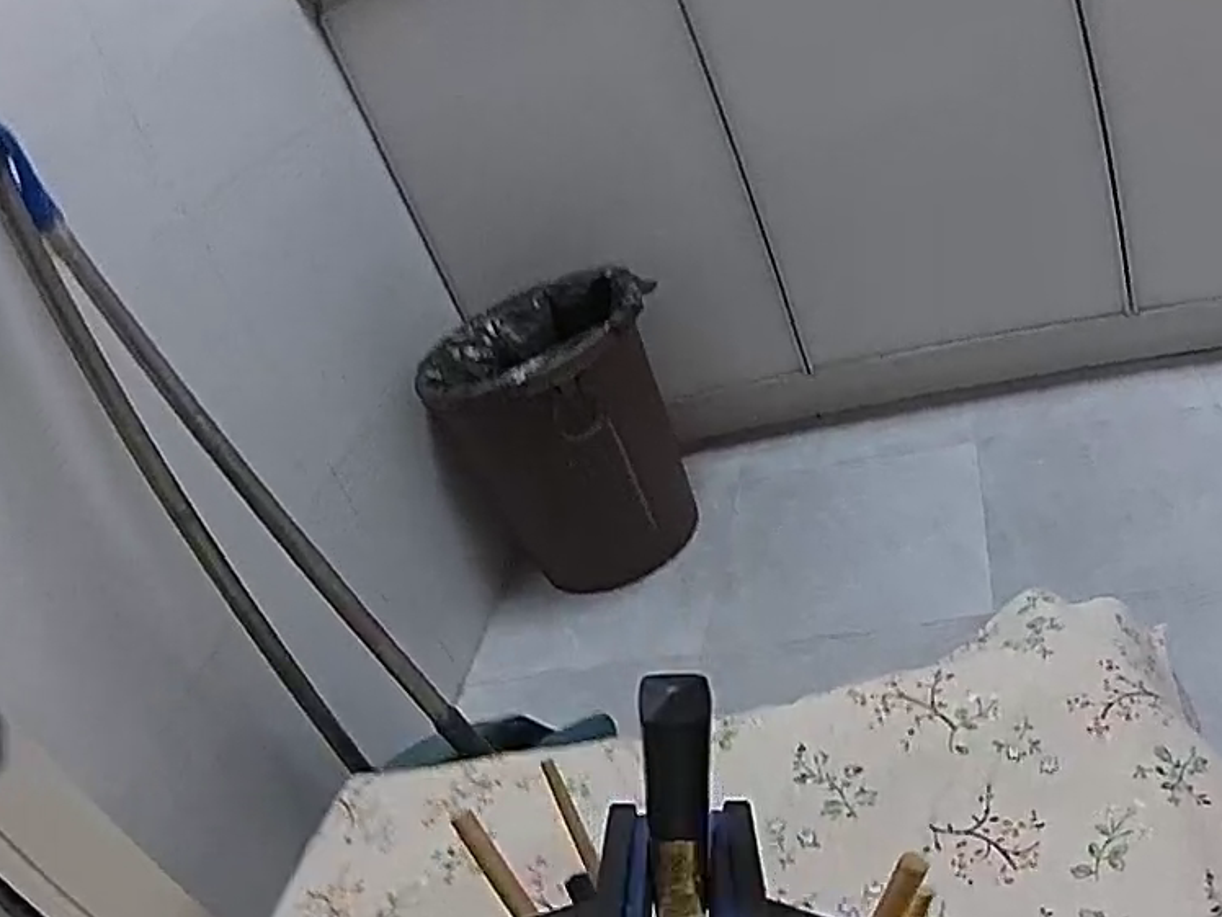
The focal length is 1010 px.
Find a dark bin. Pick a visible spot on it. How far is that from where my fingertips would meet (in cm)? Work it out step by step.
Where the fingertips would meet: at (688, 869), depth: about 12.9 cm
Dark bin: at (548, 399), depth: about 99.0 cm
Forward = object depth - fingertip depth = 99.0 - 12.9 = 86.1 cm
Right of the fingertips: about -13.3 cm
Down from the fingertips: about -22.8 cm
Distance = sqrt(forward^2 + right^2 + down^2) = sqrt(86.1^2 + (-13.3)^2 + (-22.8)^2) = 90.1 cm
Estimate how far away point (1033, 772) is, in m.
0.463
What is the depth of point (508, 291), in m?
1.201
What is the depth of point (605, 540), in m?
1.129
